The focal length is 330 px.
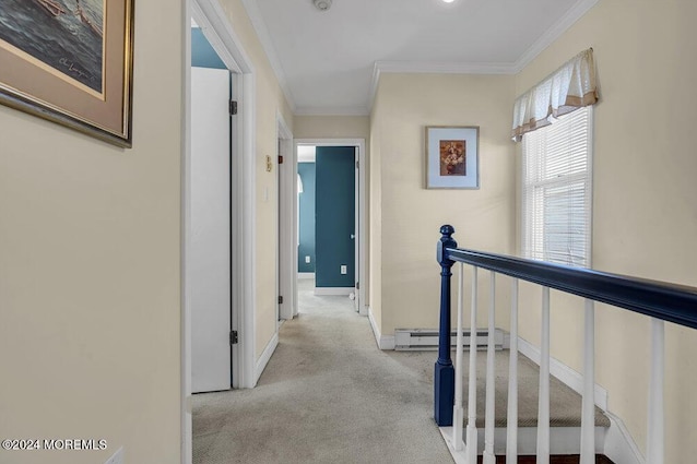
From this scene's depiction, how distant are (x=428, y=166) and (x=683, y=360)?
200cm

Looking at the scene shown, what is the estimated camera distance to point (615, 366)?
179cm

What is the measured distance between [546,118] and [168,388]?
2742 mm

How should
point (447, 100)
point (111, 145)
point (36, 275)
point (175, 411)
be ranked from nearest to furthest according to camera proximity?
point (36, 275) < point (111, 145) < point (175, 411) < point (447, 100)

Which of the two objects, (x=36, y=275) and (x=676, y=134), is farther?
(x=676, y=134)

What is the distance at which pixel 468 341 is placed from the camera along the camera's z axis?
2.89m

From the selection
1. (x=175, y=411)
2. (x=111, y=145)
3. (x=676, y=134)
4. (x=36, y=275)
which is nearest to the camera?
(x=36, y=275)

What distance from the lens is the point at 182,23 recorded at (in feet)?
3.96

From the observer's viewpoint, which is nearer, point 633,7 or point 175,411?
point 175,411

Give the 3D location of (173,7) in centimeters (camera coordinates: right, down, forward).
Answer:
(-62, -79, 114)

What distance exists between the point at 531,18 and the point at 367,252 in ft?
8.75

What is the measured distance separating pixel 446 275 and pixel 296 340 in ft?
6.38

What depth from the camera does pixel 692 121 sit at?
4.62ft

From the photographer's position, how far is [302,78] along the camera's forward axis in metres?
3.16

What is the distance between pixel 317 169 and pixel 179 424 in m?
4.24

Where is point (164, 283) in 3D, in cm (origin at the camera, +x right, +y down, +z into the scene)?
(-63, 18, 111)

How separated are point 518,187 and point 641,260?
4.38 feet

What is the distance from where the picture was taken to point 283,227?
3.78 meters

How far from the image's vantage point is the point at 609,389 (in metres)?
1.84

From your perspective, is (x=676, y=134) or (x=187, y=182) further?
(x=676, y=134)

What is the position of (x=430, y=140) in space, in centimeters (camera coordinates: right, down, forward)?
(73, -81, 288)

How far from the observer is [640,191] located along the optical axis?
5.43 feet

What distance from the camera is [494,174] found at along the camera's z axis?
290cm
